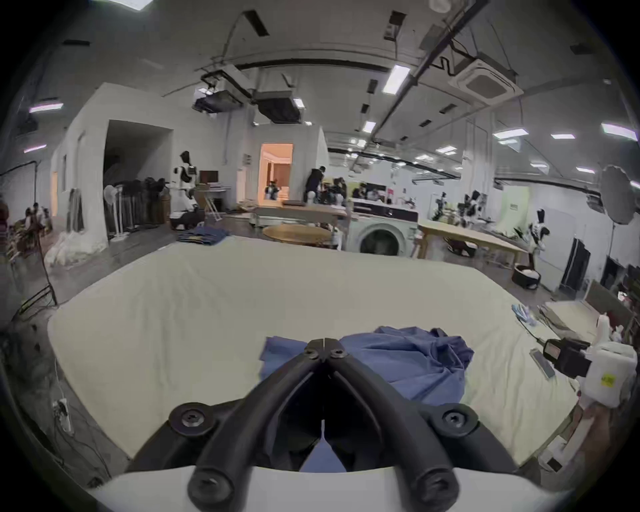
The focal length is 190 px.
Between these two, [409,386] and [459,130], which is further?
[459,130]

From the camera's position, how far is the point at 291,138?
5446 millimetres

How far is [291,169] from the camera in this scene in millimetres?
5837

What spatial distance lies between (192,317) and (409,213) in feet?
5.143

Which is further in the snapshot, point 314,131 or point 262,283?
point 314,131

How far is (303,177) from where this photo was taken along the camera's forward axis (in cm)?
593.3

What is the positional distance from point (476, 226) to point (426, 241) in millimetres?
3166

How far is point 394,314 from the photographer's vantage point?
541 mm

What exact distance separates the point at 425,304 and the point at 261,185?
6712 millimetres

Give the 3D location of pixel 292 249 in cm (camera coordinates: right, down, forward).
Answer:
(-15.2, -4.1, 104.1)

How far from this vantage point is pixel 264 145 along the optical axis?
5.654 m

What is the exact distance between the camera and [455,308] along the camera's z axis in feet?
1.914

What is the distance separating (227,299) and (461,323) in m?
0.749

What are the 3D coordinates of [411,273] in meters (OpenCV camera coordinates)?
(0.451, 0.086, 0.872)

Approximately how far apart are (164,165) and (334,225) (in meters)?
4.665

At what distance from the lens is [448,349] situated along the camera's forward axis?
12.47 inches

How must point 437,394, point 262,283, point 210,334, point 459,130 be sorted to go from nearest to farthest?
point 437,394 → point 210,334 → point 262,283 → point 459,130

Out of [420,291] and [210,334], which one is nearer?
[210,334]

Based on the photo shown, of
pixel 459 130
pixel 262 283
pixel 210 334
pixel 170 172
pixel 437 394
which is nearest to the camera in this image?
pixel 437 394

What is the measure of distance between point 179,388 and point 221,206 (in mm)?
5864

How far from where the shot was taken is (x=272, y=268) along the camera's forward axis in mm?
762

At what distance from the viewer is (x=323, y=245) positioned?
1780 mm

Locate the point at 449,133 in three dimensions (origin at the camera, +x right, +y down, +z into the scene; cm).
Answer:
(500.9, -478.8, 523.3)
